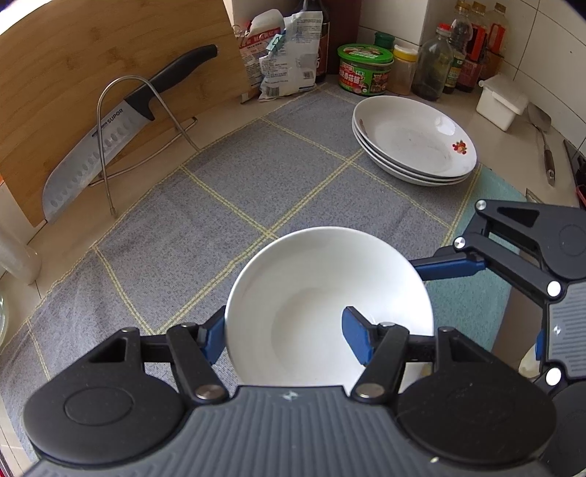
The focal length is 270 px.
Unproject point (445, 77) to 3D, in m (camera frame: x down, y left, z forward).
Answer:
(-0.337, -0.311, 0.406)

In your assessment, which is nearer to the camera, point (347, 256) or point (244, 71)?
point (347, 256)

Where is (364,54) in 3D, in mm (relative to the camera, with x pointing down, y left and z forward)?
(-345, -133, 391)

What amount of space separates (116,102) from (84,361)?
0.989 feet

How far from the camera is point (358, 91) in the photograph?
1.426 ft

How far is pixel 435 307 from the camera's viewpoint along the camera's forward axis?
24.0cm

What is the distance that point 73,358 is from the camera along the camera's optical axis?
0.668 feet

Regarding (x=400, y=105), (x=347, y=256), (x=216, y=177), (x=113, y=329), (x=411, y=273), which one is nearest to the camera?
(x=411, y=273)

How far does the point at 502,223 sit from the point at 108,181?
1.463 feet

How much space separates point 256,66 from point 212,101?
5.33 inches

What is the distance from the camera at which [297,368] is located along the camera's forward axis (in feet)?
0.48

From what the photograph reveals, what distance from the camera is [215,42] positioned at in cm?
28.2

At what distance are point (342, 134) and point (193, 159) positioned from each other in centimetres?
21.5

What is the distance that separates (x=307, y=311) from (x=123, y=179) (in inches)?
12.85

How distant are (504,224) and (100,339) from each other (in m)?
0.34

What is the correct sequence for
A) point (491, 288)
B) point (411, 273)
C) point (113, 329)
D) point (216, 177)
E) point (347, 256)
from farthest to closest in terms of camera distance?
1. point (216, 177)
2. point (491, 288)
3. point (113, 329)
4. point (347, 256)
5. point (411, 273)

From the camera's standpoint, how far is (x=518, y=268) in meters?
0.10

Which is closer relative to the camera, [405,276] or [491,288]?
[405,276]

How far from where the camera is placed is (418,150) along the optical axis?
0.33 m

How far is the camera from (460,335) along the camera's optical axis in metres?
0.09

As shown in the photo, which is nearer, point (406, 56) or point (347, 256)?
point (347, 256)

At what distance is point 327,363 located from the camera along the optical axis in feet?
0.49

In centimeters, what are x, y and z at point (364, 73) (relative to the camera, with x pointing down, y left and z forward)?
(-30.3, -13.0, 40.1)
